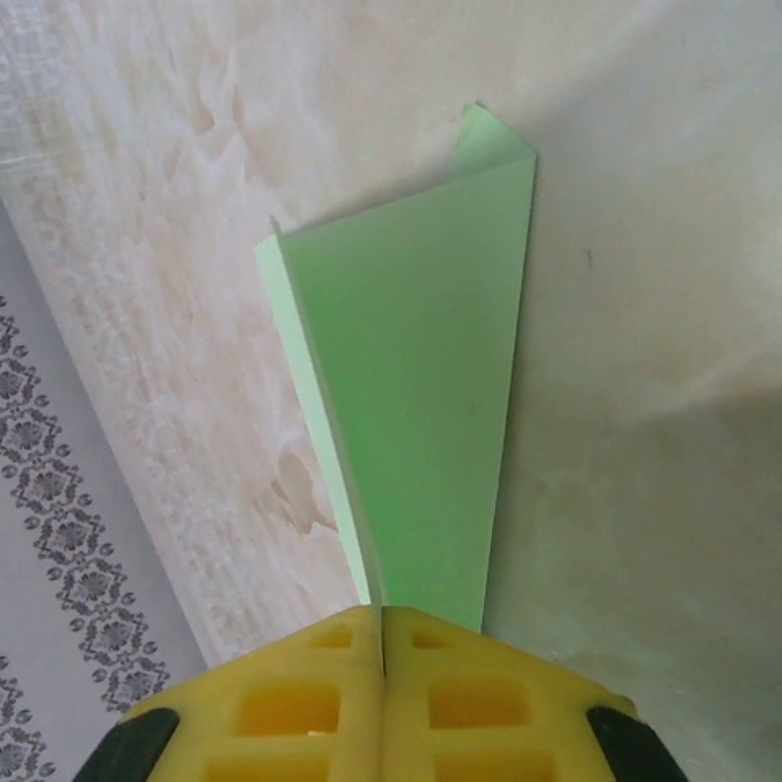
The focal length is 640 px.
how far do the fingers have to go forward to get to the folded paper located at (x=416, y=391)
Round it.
0.02 meters
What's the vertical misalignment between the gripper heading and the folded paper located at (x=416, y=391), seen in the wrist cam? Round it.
0.03 meters up
